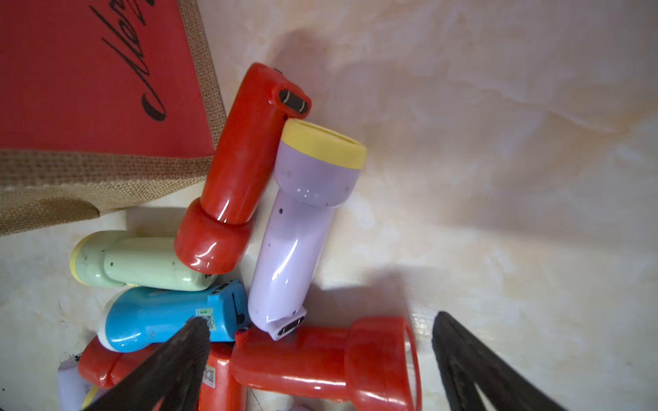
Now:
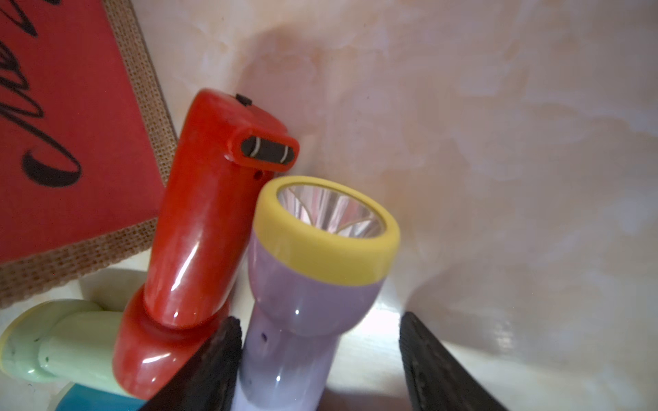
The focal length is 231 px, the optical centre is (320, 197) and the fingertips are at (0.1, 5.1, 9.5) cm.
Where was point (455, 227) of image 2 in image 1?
[407, 160]
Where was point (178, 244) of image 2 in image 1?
[233, 158]
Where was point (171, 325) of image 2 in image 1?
[221, 219]
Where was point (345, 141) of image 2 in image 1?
[341, 104]
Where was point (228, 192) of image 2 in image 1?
[267, 124]
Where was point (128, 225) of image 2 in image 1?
[189, 157]
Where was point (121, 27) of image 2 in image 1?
[189, 23]
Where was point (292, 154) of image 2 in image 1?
[307, 107]
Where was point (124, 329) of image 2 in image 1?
[188, 220]
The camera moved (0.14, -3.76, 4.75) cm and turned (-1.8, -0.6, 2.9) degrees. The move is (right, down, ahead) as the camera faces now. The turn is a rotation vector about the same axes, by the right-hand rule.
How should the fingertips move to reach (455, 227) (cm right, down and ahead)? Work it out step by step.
Same point in image 1: (407, 160)
Lens distortion: small
Corrected for the turn = (407, 160) rotated by (1.8, 0.6, -2.9) degrees = (408, 148)
Shift in y = 148 - 227 = -79 px
Pixels from centre = 148 - 197 = -49 px
Depth = (focal length · move down - pixels from centre · move ahead) / shift = (231 · (-3.76) - (-49) · 4.75) / (-79) = (-868.56 - (-232.75)) / (-79) = -635.81 / (-79) = 8.0 cm
Right of the camera = (x - centre x) · depth / focal length = (455 - 320) · 8.0 / 231 = 4.7 cm
Down from the camera = (y - centre y) · depth / focal length = (227 - 197) · 8.0 / 231 = 1.0 cm
From the fingertips = (right, down, depth) - fingertips = (4.7, 1.0, 8.0) - (0.1, 5.1, 9.5) = (4.6, -4.1, -1.5) cm
Between the fingers? no
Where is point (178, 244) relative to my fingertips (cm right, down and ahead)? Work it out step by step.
Same point in image 1: (233, 158)
Lens distortion: small, but non-square pixels can throw off triangulation
Depth by eye ≈ 8.5 cm
Right of the camera = (x - centre x) · depth / focal length = (178 - 320) · 8.5 / 231 = -5.2 cm
Down from the camera = (y - centre y) · depth / focal length = (244 - 197) · 8.5 / 231 = 1.7 cm
From the fingertips = (right, down, depth) - fingertips = (-5.2, 1.7, 8.5) - (0.1, 5.1, 9.5) = (-5.3, -3.4, -1.0) cm
Between the fingers? no
